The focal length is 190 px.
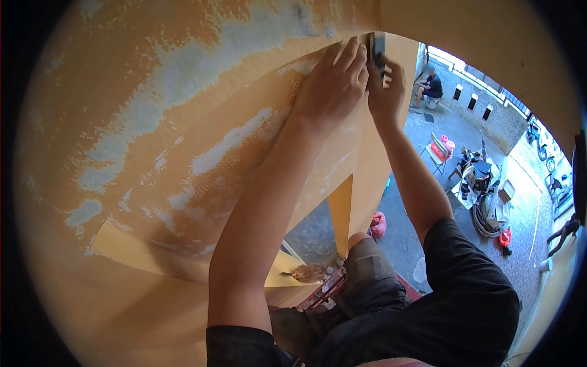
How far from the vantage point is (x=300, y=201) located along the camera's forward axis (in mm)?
425

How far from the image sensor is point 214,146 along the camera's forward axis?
0.659 feet

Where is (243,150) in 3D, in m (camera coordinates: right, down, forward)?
(-0.074, -0.036, 0.234)

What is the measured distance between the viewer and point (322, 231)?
8.631 feet

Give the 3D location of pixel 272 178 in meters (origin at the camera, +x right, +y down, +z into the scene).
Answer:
(-0.033, 0.000, 0.223)

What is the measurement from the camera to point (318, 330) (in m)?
0.421

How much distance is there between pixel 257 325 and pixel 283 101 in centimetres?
28.8

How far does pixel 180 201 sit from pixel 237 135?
0.114 m

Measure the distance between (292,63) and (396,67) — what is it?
7.56 inches

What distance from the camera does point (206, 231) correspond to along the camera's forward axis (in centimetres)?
27.0

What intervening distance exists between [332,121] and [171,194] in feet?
0.753

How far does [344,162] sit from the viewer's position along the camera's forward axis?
0.451 metres

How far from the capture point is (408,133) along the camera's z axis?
328.2 centimetres

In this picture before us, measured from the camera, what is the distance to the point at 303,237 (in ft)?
8.655

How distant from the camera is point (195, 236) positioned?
10.24 inches

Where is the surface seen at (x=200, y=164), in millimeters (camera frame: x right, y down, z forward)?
(-119, -17, 201)

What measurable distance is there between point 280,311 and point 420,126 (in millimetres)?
4177
